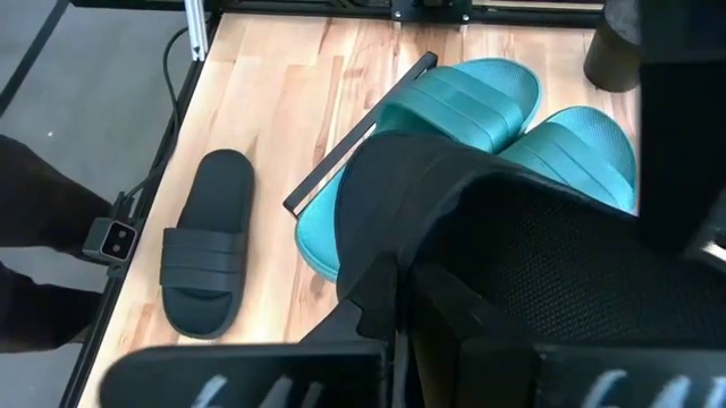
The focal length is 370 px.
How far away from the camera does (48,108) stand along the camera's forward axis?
1.622 metres

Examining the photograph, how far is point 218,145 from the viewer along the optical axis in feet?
1.777

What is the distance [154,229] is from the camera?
494 mm

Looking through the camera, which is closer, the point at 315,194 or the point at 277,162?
the point at 315,194

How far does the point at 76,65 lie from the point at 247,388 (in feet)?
7.469

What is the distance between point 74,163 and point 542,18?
1760 millimetres

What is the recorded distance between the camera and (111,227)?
0.445 meters

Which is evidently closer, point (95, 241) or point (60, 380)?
point (95, 241)

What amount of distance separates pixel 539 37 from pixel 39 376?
1685 millimetres

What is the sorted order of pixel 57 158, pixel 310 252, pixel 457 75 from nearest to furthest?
1. pixel 310 252
2. pixel 457 75
3. pixel 57 158

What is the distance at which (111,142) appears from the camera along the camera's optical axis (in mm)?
1539

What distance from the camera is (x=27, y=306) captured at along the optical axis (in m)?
0.695

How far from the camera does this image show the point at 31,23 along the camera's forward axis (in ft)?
6.279

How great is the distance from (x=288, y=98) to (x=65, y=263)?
45.36 inches

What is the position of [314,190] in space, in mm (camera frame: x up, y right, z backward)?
(12, -46, -302)

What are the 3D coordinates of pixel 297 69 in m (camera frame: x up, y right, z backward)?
(0.219, -0.118, -0.592)

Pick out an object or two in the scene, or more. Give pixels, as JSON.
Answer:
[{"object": "strap", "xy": [442, 194]}]

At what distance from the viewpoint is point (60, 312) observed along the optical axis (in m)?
0.771
